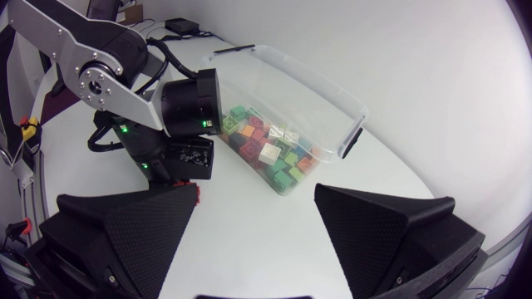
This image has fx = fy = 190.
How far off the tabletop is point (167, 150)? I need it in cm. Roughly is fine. Its height is 16 centimeters.
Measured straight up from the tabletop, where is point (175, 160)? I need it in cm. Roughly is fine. It's 15 centimeters up.
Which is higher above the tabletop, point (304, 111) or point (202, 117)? Point (202, 117) is higher.
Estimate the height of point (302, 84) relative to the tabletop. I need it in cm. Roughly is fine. It's 14 centimeters up.
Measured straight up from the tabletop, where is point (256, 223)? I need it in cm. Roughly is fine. It's 0 centimeters up.
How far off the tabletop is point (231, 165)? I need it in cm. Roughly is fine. It's 0 centimeters up.
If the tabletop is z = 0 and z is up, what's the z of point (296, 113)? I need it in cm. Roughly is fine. Its height is 7 centimeters.
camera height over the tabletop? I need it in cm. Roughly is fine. The camera is at 32 centimeters.
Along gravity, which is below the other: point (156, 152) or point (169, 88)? Point (156, 152) is lower.
